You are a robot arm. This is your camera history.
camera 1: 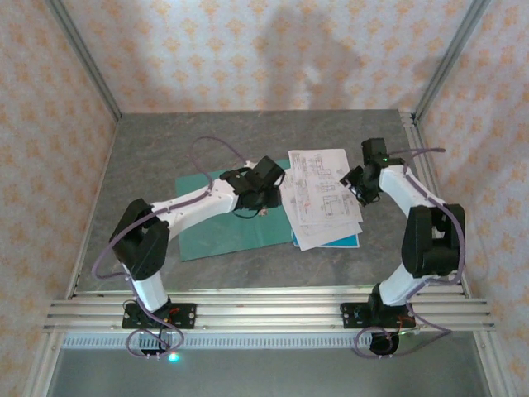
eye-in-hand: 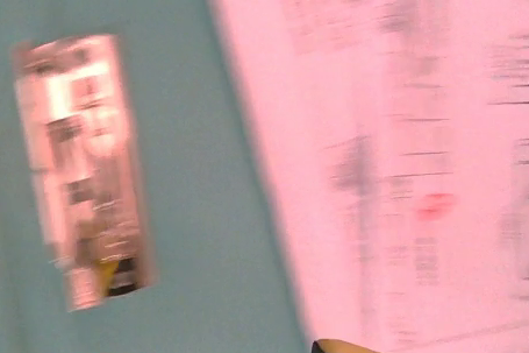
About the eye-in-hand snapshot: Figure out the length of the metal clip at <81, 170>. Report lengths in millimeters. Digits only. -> 100
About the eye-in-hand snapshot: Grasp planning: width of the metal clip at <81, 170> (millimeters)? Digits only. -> 40
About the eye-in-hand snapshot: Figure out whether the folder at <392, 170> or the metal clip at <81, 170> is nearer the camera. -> metal clip
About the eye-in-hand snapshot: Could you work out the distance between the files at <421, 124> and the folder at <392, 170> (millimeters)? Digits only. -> 27
